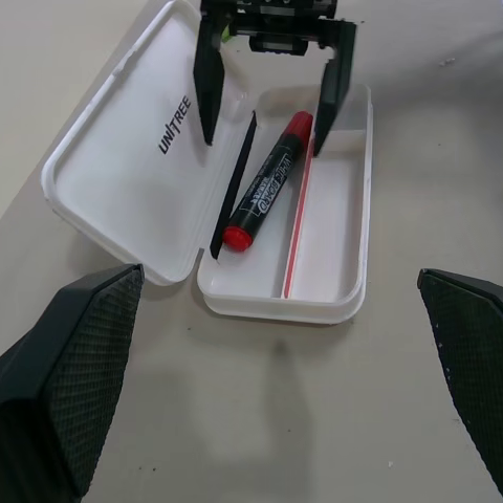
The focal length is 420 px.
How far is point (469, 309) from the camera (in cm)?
8.1
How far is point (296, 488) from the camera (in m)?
0.164
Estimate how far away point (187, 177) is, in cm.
24.5
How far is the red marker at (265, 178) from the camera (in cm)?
25.8
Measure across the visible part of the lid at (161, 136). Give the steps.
Physical size ~ 9.3 cm
Edges: (98, 91), (227, 184)
Size in the image = sqrt((227 - 98)**2 + (184 - 91)**2) = 159 px
